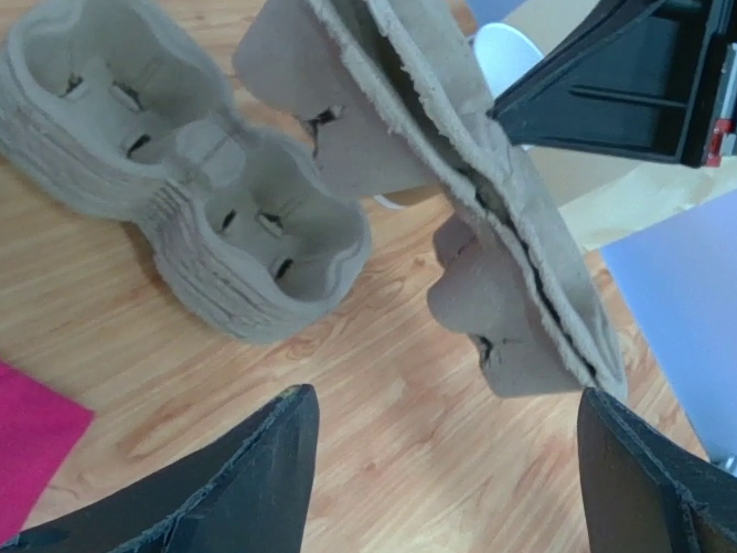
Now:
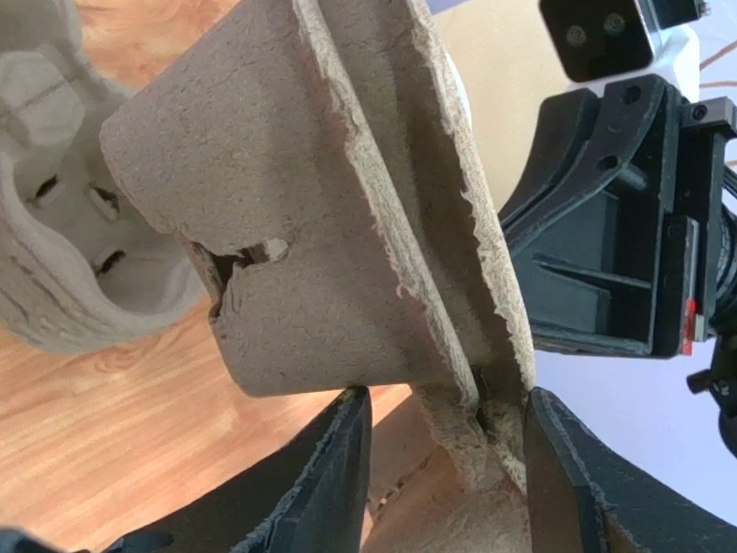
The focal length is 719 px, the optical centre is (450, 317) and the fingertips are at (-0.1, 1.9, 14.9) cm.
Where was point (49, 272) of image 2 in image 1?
[240, 278]
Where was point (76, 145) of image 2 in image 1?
[243, 183]
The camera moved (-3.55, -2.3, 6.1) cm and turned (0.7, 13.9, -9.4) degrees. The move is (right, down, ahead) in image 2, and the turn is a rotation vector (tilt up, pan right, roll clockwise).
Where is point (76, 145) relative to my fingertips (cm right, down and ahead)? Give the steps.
Same point in image 1: (243, 183)
Lens distortion: small, but there's too little parallax to triangulate reliably
Estimated depth ≈ 32.8 cm
Right of the camera = (x - centre x) * depth / focal length = (76 - 450) * 32.8 / 719 = -17.1 cm
Down from the camera = (y - centre y) * depth / focal length = (145 - 317) * 32.8 / 719 = -7.8 cm
From the fingertips = (right, down, depth) - fingertips = (-17.1, -7.8, 32.8) - (-0.1, 1.9, 14.9) = (-17.0, -9.7, 17.9) cm
Between the fingers? no
